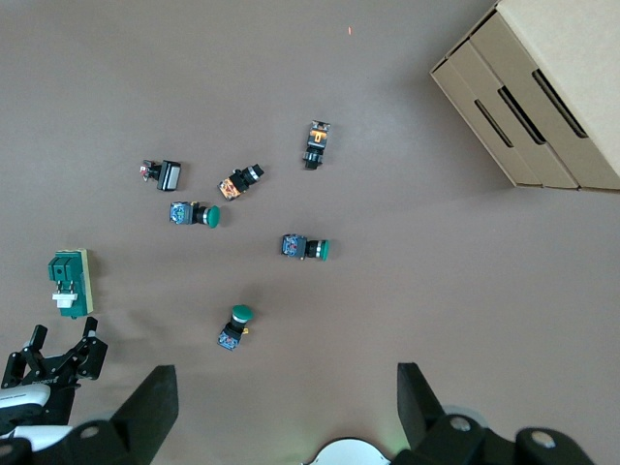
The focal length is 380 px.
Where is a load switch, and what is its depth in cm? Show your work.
Location: (71, 281)
Edge pixels: (66, 251), (74, 318)
Span in pixels = √((74 - 66)² + (318 - 251)²) = 67 px
Real span ≈ 12.3 cm
Depth = focal length × real span / span in pixels = 380 × 12.3 / 67 = 69.8 cm
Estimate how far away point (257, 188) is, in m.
0.653
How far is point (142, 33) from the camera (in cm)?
61.9
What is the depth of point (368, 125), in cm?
62.8
